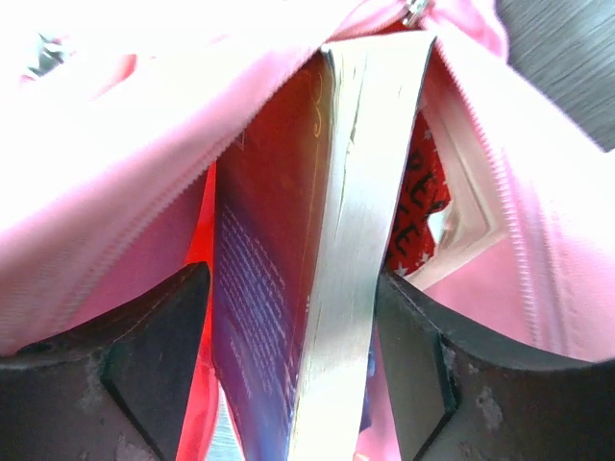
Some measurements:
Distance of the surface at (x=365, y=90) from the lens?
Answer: 10.4 cm
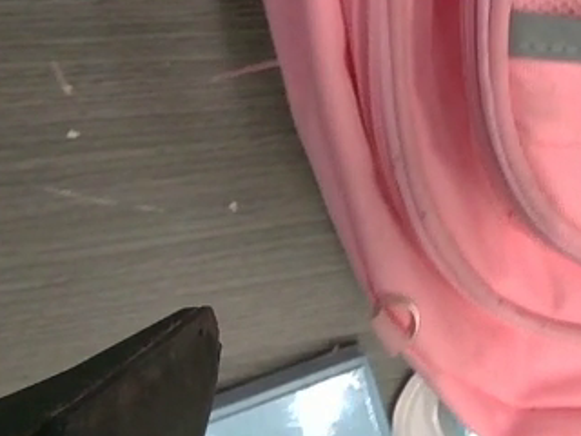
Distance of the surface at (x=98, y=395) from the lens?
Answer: 10.3 cm
